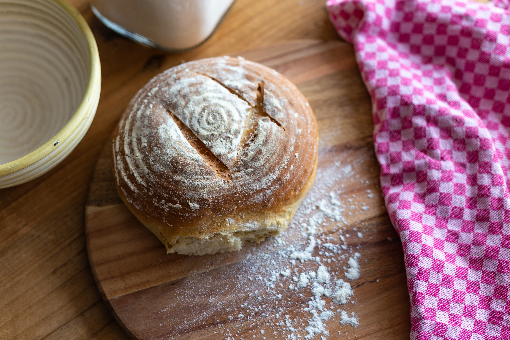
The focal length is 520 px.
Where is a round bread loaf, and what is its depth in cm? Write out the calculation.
Pixel: (215, 154)
Endpoints: (122, 197), (311, 111)
Apparent size = √((311 − 122)² + (197 − 111)²) = 208 px
Real size ≈ 20.0 cm
Distance from the camera = focal length × real size ÷ apparent size = 520 × 20.0 ÷ 208 = 50.0 cm
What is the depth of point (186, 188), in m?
0.483
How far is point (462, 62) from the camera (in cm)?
57.6
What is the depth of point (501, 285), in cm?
48.4
